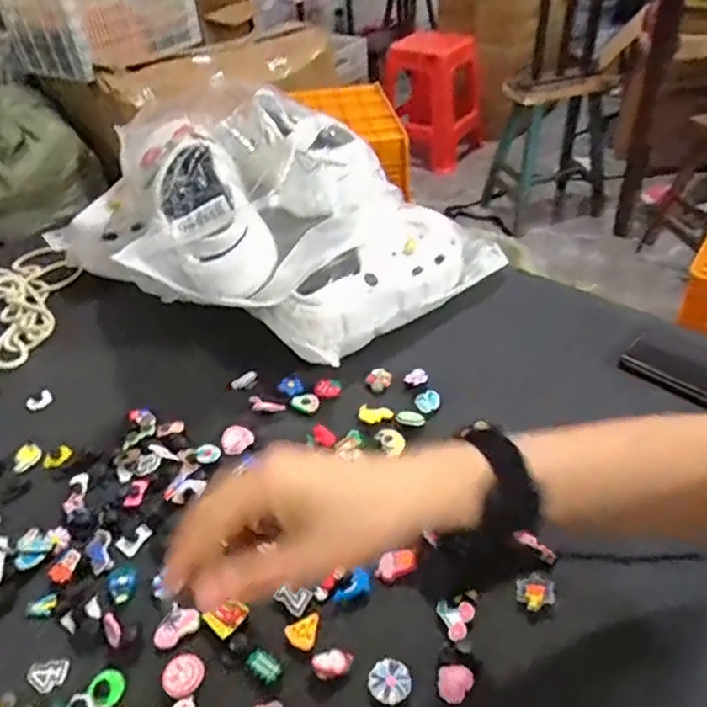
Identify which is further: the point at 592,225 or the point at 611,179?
the point at 611,179

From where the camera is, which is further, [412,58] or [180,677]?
[412,58]

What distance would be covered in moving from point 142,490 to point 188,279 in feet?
0.667

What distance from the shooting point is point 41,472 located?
55.2 centimetres

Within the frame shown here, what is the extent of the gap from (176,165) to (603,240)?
5.935 ft

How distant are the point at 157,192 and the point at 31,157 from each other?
1897 mm

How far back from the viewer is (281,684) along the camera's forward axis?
0.394 metres

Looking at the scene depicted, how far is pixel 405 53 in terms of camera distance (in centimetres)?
253.1

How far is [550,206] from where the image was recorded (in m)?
2.365

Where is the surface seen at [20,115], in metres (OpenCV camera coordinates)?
(-1.174, -0.839, 2.148)

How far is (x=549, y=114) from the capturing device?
84.27 inches

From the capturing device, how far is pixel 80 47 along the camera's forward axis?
7.164 ft

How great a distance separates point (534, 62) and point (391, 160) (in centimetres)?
104.9

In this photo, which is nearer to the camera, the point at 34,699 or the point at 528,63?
the point at 34,699

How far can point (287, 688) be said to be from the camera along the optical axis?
1.286ft

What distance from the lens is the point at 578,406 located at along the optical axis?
0.689 meters

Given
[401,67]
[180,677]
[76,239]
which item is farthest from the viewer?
[401,67]

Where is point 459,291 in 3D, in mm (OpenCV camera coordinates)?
(118, -69, 680)

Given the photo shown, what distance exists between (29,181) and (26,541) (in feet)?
6.813

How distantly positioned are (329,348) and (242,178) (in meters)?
0.238

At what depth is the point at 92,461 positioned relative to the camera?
0.556m

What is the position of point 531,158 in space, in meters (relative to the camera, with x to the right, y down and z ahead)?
(0.655, -0.717, 2.241)

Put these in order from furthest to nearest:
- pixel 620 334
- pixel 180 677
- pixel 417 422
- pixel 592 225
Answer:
pixel 592 225, pixel 620 334, pixel 417 422, pixel 180 677
